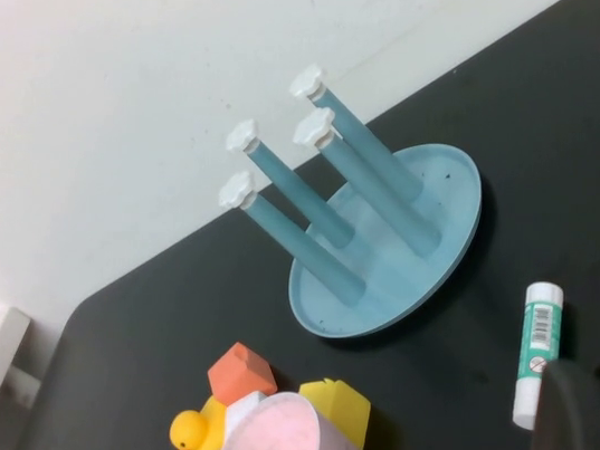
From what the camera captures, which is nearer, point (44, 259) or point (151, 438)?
point (151, 438)

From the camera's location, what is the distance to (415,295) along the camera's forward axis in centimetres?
43.4

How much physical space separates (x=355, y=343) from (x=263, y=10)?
296 mm

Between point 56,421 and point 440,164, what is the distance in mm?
471

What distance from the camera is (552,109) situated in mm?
464

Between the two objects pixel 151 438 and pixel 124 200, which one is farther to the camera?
pixel 124 200

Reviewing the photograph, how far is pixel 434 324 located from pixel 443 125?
0.622ft

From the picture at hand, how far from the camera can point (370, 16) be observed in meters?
0.568

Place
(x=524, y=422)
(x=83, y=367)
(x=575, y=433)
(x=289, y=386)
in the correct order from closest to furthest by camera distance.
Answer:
1. (x=575, y=433)
2. (x=524, y=422)
3. (x=289, y=386)
4. (x=83, y=367)

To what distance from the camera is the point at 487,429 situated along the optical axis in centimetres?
35.0

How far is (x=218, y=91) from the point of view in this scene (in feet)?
2.098

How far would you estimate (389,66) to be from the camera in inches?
23.65

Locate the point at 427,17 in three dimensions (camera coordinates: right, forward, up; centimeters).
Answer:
(10.7, 56.5, 17.4)

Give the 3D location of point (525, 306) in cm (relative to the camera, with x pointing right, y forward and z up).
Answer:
(12.2, 36.4, -4.4)

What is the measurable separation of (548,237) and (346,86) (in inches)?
10.99

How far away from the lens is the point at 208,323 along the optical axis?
0.608 m

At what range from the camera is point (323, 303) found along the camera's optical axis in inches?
19.57

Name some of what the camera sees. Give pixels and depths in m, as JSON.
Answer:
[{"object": "glue stick", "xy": [537, 352], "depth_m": 0.336}]
